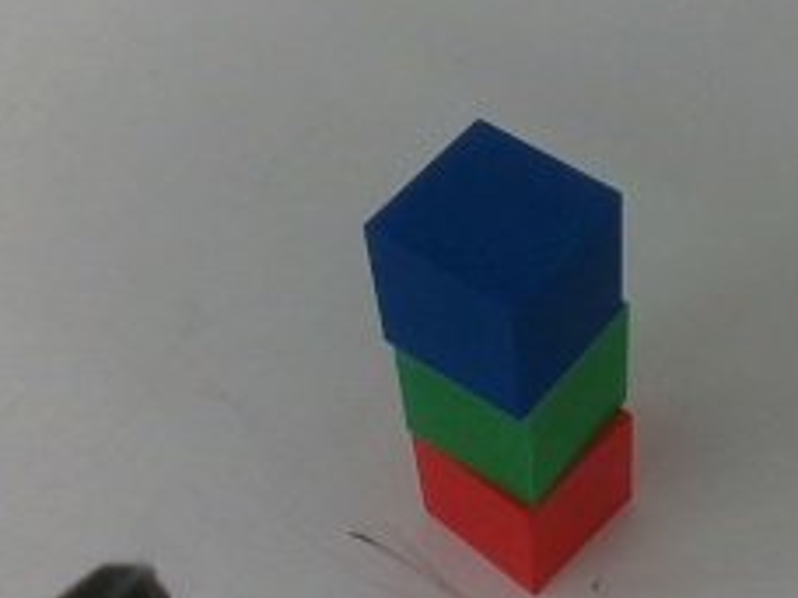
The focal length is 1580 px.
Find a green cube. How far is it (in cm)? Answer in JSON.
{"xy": [519, 449], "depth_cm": 45.4}
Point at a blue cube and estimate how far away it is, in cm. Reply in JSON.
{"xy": [495, 239], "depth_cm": 41.7}
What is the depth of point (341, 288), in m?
0.592
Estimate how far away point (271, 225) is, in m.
0.613
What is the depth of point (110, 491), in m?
0.535
